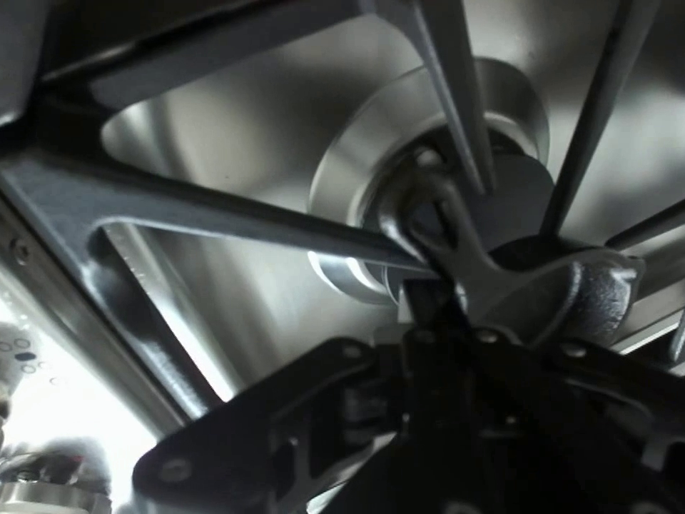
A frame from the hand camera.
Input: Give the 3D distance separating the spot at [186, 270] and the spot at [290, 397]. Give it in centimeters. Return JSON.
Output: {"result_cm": 12.2}
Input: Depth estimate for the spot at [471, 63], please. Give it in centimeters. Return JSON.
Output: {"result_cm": 13.8}
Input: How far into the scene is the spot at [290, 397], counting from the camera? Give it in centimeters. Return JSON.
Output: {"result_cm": 10.2}
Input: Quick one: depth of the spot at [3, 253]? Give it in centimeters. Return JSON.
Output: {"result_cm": 13.3}
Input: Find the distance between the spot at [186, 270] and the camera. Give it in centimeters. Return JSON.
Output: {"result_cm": 21.0}
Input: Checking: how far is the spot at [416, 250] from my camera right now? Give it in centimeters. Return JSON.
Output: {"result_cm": 16.2}
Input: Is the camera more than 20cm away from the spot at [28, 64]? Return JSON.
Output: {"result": false}
